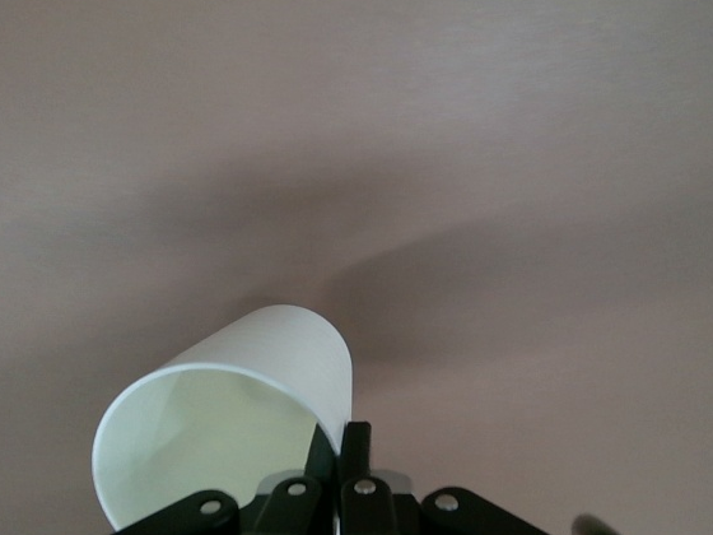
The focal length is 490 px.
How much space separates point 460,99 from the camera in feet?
0.75

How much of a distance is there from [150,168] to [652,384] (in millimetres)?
284

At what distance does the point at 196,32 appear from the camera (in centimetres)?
22.9

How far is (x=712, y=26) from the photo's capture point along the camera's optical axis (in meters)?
0.21

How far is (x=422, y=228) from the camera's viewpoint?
24.5cm

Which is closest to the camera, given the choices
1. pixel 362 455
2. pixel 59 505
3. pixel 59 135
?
pixel 362 455

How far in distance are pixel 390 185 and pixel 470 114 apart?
50mm

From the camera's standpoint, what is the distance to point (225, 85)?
0.768 ft

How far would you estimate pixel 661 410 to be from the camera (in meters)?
0.26

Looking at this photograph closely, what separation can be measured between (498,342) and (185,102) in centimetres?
19.7

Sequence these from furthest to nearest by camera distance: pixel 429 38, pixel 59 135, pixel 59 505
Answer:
pixel 59 505 > pixel 59 135 > pixel 429 38

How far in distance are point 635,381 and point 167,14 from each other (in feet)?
0.98

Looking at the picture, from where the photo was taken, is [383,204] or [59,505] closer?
[383,204]

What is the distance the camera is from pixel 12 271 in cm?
26.4

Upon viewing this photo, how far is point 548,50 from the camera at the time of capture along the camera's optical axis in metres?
0.22

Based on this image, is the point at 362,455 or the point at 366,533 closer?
the point at 366,533

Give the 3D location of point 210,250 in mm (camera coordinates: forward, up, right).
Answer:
(254, 9, -74)

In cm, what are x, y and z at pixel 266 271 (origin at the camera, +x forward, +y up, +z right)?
(25.5, -0.2, -4.6)

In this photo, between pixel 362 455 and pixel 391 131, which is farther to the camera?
pixel 391 131

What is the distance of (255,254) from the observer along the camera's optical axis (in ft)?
0.83

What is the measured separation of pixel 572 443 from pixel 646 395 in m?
0.05

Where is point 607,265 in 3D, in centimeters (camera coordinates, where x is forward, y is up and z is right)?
(24.4, 0.1, 12.7)
